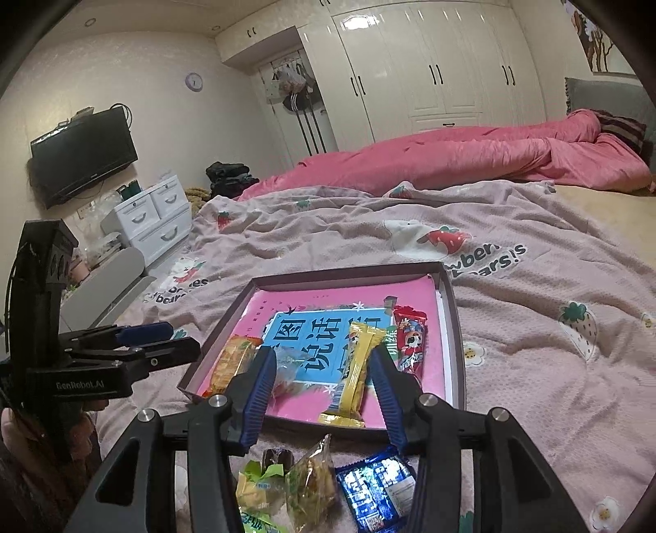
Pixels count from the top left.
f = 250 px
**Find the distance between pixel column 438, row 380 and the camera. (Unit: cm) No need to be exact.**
21 cm

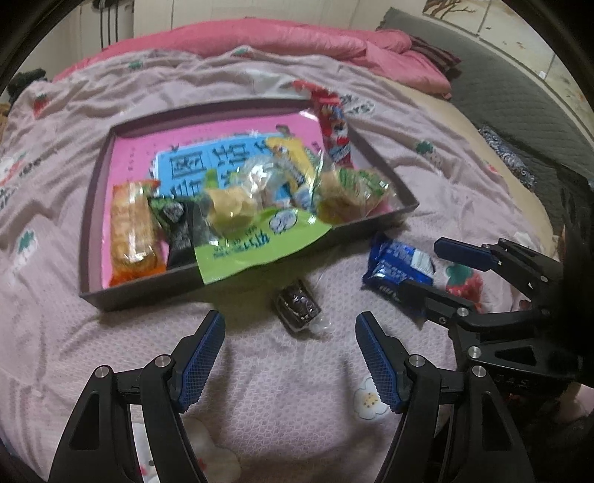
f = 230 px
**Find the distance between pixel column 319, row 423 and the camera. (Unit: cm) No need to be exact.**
12 cm

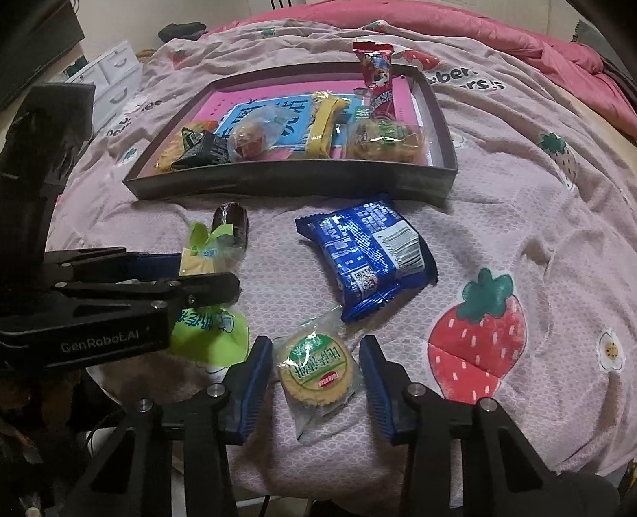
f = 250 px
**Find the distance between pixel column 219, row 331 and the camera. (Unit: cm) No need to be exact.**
14 cm

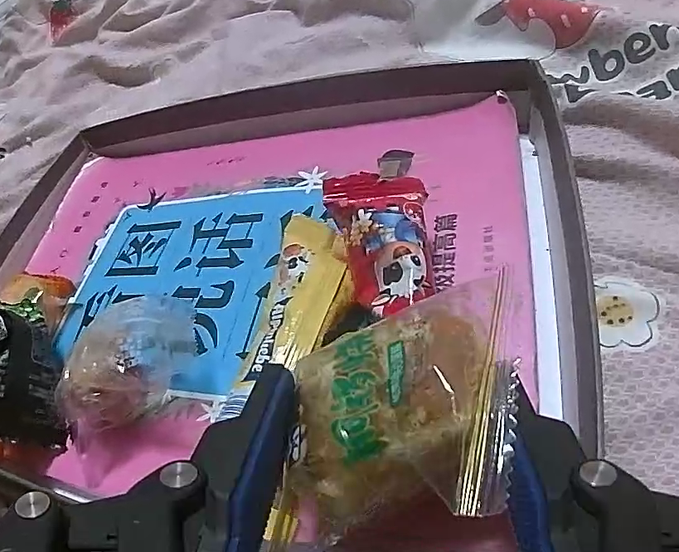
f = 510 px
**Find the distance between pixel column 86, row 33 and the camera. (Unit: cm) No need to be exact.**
54 cm

